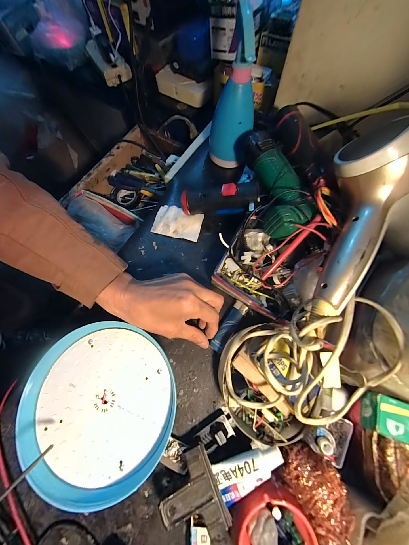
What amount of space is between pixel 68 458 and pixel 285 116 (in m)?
0.524

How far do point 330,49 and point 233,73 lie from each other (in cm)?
13.9

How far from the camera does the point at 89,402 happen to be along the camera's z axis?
9.96 inches

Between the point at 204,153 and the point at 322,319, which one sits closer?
the point at 322,319

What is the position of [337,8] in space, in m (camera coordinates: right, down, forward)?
(0.168, -0.336, 0.243)

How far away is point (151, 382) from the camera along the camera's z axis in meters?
0.261

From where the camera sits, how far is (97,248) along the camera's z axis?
250 mm

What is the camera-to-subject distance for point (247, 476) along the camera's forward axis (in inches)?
8.90

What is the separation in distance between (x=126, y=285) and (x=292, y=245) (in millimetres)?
226

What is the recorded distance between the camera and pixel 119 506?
0.824 ft

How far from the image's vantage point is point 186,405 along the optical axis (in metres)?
0.283

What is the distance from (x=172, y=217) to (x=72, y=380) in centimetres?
28.7

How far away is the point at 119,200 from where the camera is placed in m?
0.519

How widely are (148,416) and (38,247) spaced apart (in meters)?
0.235

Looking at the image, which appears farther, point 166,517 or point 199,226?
point 199,226

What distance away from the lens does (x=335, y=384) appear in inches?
9.60

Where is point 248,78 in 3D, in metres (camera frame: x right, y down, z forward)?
(0.068, -0.302, 0.300)

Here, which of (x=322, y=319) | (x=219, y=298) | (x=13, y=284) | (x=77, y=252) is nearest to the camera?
(x=322, y=319)

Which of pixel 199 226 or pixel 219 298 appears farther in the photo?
pixel 199 226

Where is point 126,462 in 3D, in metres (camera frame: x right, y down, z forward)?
(-0.090, 0.216, 0.236)

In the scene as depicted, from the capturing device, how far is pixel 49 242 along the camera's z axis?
0.723ft

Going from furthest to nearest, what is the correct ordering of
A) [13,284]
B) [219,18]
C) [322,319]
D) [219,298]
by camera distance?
[13,284], [219,18], [219,298], [322,319]

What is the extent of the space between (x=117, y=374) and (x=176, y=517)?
0.159 meters
